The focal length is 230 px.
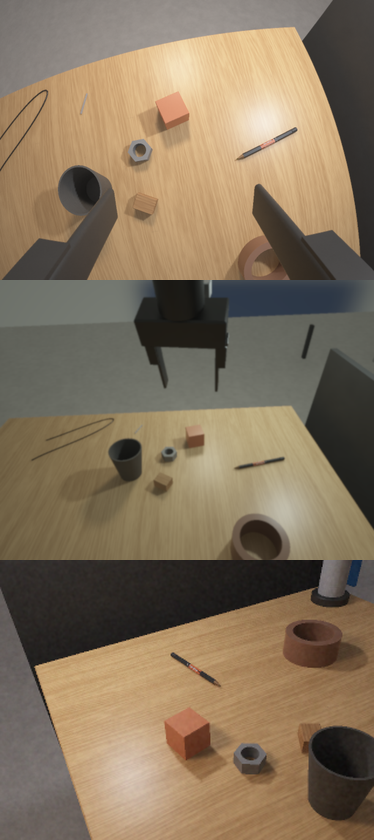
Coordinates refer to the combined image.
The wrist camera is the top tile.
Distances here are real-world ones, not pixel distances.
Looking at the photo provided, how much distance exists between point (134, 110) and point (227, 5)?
143.3cm

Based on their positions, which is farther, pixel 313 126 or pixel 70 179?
pixel 313 126

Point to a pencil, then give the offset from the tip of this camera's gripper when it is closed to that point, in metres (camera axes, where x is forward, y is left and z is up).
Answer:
[267,144], offset (0.278, -0.158, 0.033)

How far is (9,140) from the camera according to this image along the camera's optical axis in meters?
0.42

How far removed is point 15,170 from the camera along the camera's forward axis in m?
0.41

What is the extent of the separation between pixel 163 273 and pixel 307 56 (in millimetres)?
577

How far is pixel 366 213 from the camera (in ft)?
1.46

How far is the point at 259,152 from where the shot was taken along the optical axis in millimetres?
424

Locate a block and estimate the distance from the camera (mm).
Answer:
(145, 203), 381 mm

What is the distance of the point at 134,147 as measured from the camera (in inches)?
16.23

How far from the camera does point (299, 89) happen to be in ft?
1.48

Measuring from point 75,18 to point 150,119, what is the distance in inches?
61.30

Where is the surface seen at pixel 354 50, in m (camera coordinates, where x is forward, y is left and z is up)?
(0.389, -0.387, 0.205)

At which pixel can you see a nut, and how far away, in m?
(134, 147), 0.410 m

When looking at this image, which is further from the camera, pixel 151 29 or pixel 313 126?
pixel 151 29

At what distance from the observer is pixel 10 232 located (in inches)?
15.03

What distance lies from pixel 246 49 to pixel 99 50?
1222 millimetres

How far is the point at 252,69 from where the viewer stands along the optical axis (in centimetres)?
45.7

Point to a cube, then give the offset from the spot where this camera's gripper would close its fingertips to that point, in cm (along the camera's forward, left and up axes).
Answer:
(172, 110), offset (25.0, 2.4, 9.2)

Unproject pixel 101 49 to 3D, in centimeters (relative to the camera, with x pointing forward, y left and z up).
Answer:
(136.5, 57.8, 61.1)

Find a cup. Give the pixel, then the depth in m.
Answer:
(81, 189), 0.386 m
